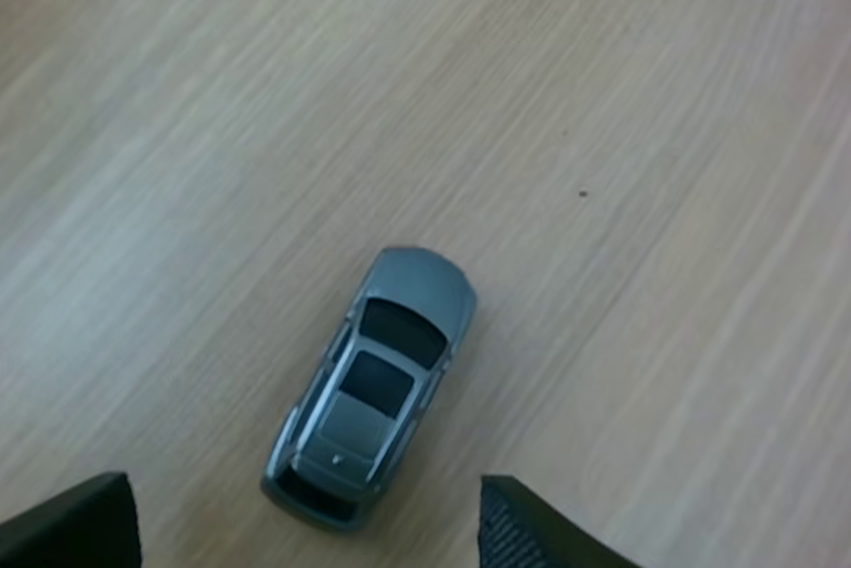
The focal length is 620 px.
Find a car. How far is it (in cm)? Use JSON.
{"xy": [344, 437], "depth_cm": 12.6}
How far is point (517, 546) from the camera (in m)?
0.094
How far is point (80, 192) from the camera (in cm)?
15.5
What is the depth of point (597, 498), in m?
0.148
